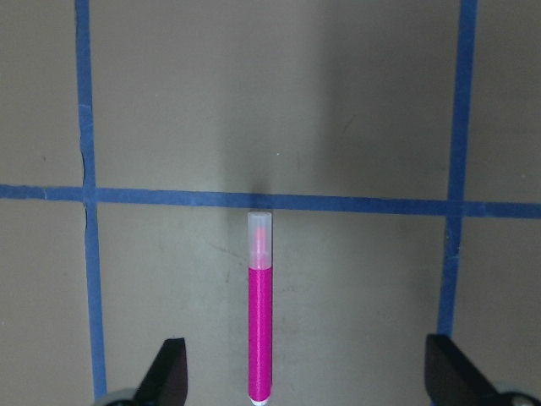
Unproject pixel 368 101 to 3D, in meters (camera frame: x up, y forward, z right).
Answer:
(0.065, 0.245, 0.060)

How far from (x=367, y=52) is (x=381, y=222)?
0.107 meters

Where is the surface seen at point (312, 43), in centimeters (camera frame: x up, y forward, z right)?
(10.0, 24.3, 2.5)

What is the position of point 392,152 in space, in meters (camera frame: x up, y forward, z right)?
(0.033, 0.249, 0.076)

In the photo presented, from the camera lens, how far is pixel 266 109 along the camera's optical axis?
0.251 metres

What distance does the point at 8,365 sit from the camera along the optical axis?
0.967 ft

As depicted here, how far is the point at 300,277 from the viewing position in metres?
0.268

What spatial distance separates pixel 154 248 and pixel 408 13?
0.222 m

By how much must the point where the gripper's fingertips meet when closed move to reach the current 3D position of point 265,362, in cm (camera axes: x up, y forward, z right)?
(-5.0, 10.7, -1.8)

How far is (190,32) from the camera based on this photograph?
24.7cm

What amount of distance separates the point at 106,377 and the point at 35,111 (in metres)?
0.196

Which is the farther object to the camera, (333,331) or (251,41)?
(333,331)

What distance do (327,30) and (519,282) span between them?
0.670 feet

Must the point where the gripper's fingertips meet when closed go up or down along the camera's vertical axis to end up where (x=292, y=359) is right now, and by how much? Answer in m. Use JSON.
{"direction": "down", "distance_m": 0.053}

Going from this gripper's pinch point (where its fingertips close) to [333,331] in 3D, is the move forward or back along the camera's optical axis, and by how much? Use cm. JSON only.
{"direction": "forward", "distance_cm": 11.1}

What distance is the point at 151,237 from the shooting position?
0.889 ft

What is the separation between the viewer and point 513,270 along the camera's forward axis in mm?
255

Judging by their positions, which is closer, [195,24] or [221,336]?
[195,24]

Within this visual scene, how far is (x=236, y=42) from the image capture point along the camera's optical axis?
9.68 inches

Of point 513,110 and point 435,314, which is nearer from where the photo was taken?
point 513,110

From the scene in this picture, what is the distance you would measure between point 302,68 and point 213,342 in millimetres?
197

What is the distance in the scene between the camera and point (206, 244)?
10.59 inches

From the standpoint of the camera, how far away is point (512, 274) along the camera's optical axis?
0.256 meters

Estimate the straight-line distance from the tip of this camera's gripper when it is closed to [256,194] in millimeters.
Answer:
121

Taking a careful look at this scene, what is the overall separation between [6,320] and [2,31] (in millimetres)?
203
